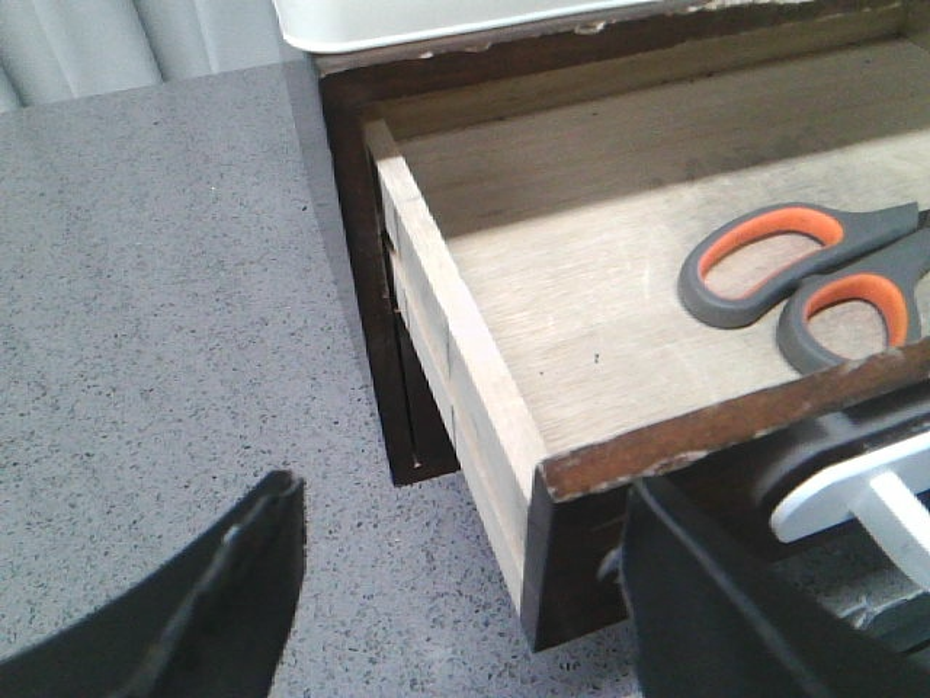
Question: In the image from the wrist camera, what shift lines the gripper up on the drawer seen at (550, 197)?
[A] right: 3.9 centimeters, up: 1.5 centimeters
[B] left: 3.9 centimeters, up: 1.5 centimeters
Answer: A

